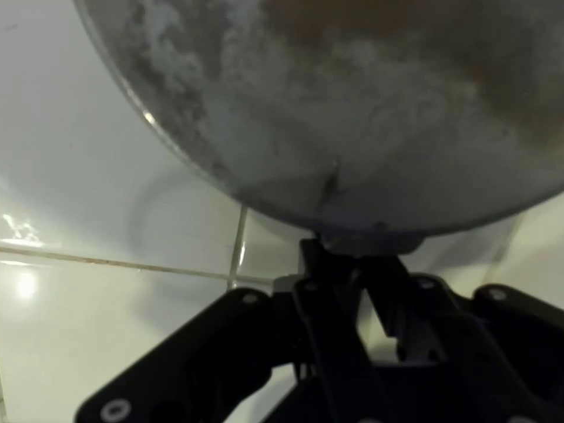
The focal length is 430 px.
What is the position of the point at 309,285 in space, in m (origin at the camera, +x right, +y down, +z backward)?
(0.008, 0.022, -0.126)

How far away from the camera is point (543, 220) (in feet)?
0.596

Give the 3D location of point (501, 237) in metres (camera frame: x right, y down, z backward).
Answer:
(0.092, 0.011, -0.184)

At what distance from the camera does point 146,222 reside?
6.63 inches

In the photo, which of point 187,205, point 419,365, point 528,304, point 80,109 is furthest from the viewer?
point 187,205

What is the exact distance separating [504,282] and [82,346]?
0.642 ft

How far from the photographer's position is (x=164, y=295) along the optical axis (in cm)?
18.7

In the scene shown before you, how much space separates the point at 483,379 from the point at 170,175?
11.9cm

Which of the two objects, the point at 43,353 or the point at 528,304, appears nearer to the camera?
the point at 528,304

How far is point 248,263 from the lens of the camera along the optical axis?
0.181 meters

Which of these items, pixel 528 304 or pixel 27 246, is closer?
pixel 528 304

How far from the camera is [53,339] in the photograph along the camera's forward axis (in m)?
0.195

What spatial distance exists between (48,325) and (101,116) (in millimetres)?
105

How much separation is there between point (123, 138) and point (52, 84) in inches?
1.08

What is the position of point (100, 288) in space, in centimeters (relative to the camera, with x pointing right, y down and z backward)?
(-7.8, 3.3, -18.3)

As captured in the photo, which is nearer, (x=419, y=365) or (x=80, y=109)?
(x=419, y=365)

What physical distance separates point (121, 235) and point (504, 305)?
13.5 centimetres

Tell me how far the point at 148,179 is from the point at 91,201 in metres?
0.024

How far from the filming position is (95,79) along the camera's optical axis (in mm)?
140

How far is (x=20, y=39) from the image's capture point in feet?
0.435

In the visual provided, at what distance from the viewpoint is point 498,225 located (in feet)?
0.592

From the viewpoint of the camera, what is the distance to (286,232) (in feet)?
0.573

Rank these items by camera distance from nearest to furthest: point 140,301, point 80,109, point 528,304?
1. point 528,304
2. point 80,109
3. point 140,301
